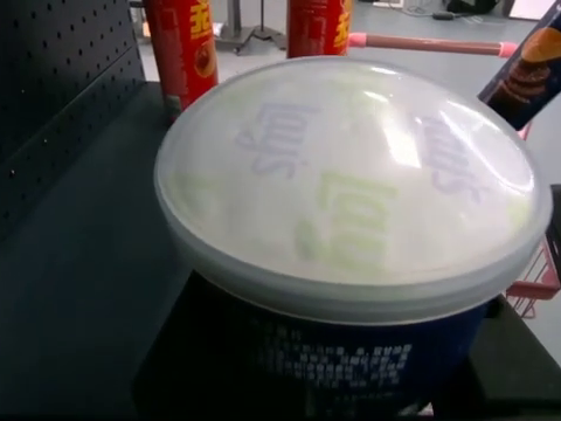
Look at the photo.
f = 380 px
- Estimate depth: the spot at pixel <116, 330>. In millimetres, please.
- 252 millimetres
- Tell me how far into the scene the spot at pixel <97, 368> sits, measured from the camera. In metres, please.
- 0.233 metres
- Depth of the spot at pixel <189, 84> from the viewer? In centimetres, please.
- 40.2 centimetres
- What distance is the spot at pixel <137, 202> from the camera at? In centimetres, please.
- 34.8 centimetres
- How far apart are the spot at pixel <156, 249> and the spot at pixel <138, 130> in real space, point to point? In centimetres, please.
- 19.7 centimetres
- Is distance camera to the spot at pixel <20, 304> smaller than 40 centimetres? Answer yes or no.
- yes
